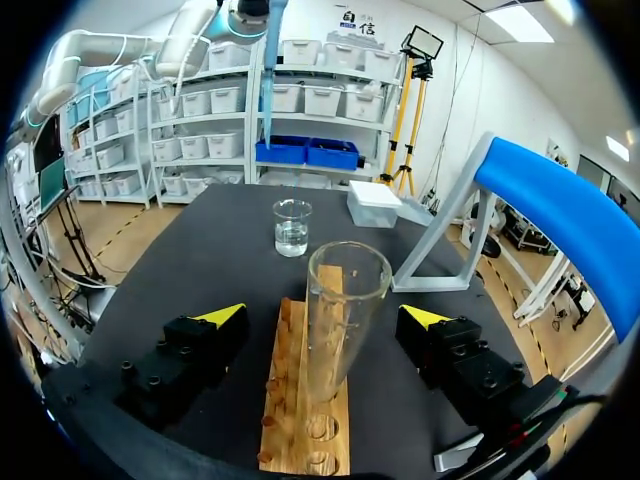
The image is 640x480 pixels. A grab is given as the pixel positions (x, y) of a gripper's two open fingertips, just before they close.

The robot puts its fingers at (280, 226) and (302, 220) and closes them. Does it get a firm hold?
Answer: No

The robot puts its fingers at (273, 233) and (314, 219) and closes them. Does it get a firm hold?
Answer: Yes

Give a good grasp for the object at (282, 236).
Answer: [[267, 223], [316, 224]]

